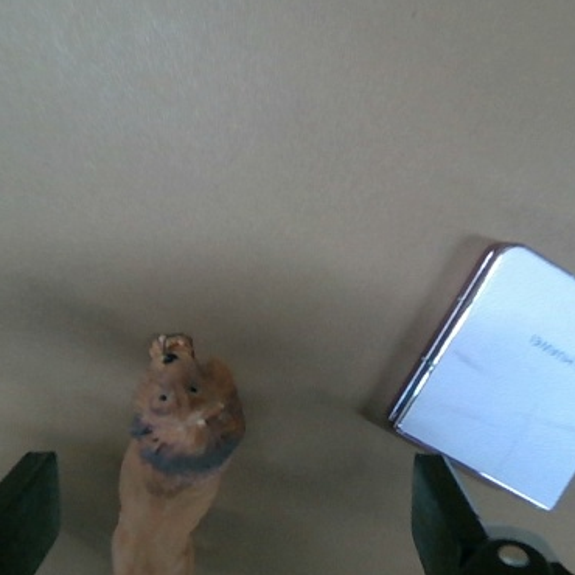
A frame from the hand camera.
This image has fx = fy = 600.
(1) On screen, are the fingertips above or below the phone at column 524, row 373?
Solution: below
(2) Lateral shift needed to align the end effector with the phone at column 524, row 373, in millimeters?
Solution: right: 106mm
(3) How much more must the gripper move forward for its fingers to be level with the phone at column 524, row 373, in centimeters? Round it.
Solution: 7cm
